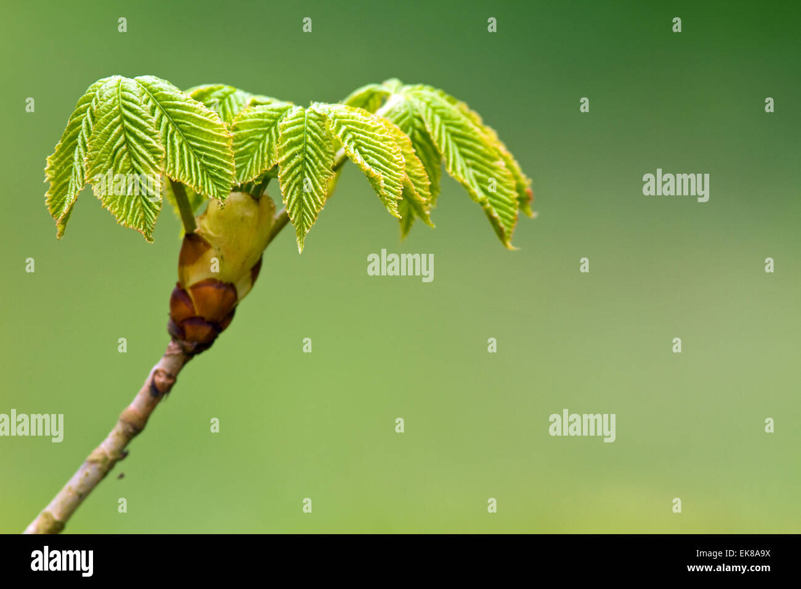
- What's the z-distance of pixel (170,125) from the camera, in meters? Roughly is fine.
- 0.30 m
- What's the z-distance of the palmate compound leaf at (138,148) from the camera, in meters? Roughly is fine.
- 0.29 m
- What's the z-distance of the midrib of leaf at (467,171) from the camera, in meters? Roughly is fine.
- 0.35 m
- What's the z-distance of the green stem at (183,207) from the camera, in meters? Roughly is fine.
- 0.30 m
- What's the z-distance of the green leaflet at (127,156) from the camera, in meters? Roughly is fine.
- 0.29 m
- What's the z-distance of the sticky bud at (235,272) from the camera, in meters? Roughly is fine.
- 0.31 m
